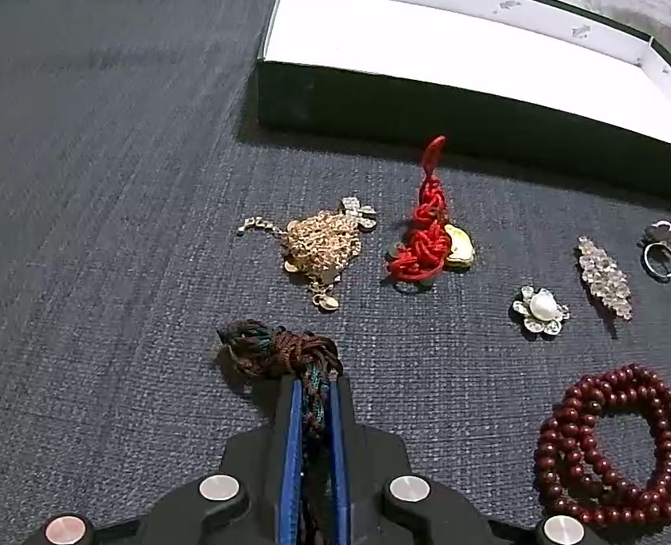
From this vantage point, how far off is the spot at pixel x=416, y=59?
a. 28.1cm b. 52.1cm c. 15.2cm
a

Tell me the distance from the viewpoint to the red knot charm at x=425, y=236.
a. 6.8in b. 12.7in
a

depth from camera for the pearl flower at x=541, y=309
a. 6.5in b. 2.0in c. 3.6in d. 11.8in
a

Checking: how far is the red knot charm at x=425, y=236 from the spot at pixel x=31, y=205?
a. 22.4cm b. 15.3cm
b

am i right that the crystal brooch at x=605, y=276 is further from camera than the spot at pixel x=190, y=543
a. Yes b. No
a

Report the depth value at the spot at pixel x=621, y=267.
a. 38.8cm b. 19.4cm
b

